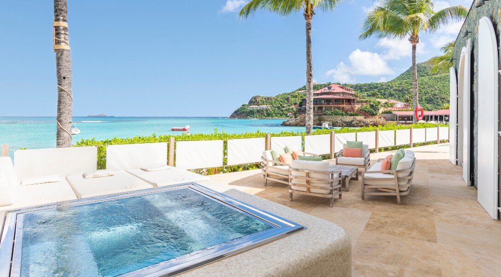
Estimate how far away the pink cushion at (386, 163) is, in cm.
569.1
